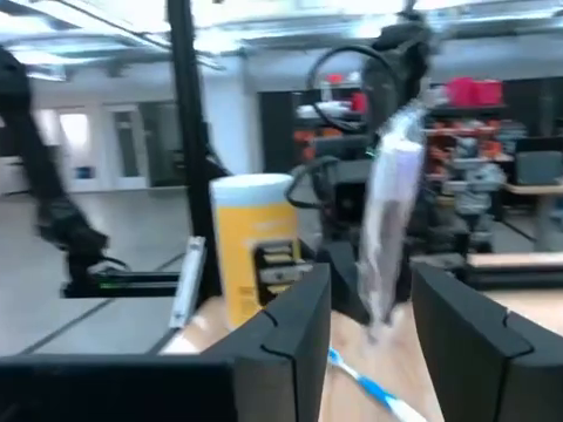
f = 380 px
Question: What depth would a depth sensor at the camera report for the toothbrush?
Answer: 374 millimeters

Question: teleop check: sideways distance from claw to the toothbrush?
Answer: right by 38 millimeters

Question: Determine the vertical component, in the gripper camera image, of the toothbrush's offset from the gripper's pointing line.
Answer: down by 247 millimeters

